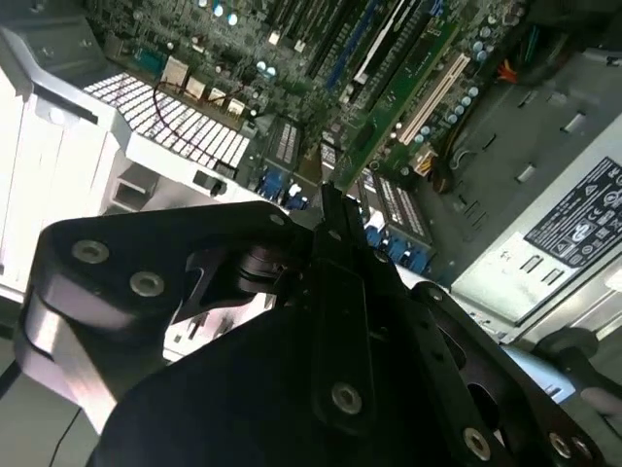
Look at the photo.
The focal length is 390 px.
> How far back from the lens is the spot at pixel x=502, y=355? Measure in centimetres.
10.5
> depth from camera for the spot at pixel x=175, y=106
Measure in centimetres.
30.1
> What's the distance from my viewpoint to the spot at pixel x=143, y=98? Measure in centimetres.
28.3
